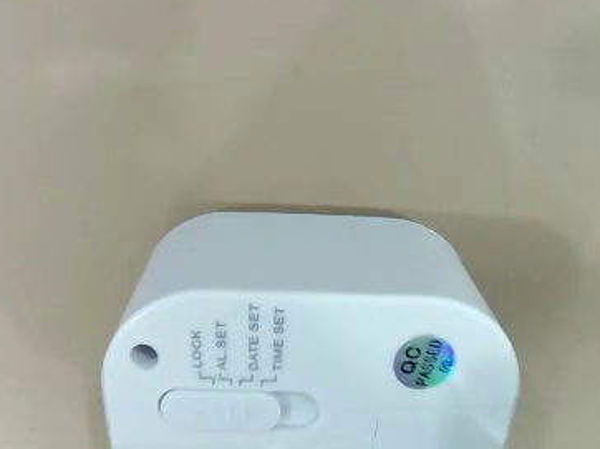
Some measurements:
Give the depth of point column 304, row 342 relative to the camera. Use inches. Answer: 3.4
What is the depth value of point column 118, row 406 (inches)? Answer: 3.5
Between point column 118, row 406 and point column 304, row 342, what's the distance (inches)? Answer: 1.2
